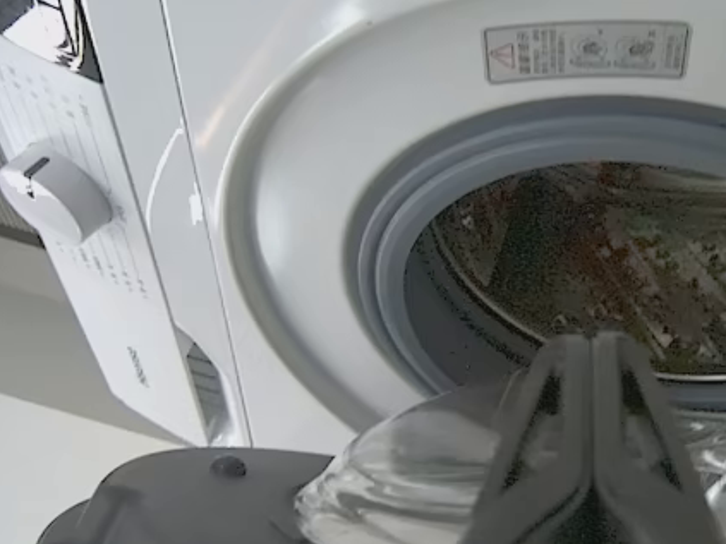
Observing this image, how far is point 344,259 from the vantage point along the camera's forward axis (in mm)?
468

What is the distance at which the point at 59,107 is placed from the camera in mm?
415

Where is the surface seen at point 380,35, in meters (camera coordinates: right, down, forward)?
(0.007, -0.093, 0.340)

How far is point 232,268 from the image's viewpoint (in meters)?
0.463

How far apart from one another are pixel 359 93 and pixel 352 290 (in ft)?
0.480

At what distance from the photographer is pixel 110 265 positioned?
1.668ft

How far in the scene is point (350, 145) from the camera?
15.64 inches

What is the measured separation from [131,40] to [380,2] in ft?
0.362

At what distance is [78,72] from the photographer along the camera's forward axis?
1.279 feet

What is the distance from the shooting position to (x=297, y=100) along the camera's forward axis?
384 millimetres

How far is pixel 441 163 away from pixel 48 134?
0.186 meters

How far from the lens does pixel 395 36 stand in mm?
338

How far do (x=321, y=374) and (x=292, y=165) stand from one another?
19.2 cm

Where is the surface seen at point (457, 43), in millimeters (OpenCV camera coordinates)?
(36, -89, 331)

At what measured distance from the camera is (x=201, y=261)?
47.4 cm

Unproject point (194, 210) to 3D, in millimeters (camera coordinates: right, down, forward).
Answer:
(-80, -30, 441)
